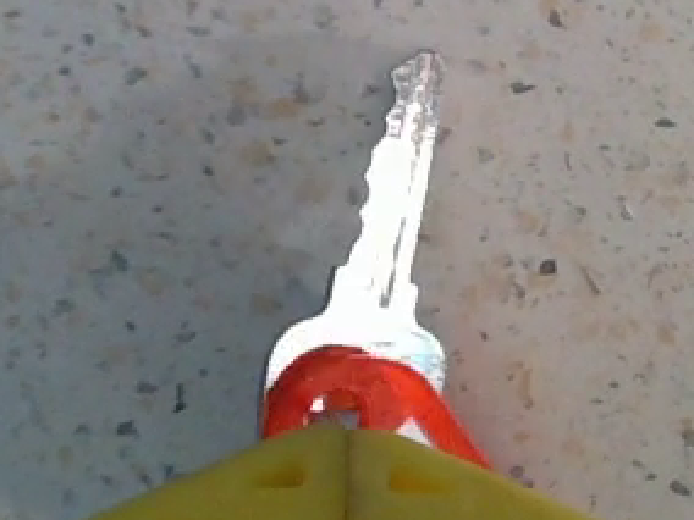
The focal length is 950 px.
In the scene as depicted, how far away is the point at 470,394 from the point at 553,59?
4.3 centimetres

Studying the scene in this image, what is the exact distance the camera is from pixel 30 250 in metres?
0.139

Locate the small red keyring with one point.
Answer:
[370, 386]

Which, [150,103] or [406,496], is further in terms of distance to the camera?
[150,103]

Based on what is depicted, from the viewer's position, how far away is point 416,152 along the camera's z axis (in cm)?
11.8

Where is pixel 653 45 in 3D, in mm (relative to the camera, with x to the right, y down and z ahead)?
(35, -25, 108)

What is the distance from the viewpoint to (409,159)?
0.390 feet

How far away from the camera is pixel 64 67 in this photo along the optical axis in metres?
0.131

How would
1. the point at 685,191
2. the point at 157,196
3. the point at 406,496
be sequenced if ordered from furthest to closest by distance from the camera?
the point at 157,196 > the point at 685,191 > the point at 406,496

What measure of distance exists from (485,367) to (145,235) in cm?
4.9

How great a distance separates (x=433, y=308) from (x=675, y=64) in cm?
4.2

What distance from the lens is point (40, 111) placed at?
0.134 meters

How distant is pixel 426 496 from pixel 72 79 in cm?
8.2

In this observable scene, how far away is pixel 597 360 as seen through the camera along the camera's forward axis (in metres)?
0.117

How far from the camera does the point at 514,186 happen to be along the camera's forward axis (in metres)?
0.116

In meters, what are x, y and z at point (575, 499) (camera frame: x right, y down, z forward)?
(0.028, 0.029, 0.121)

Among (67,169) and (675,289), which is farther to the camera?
(67,169)

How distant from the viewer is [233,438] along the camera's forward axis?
0.441ft
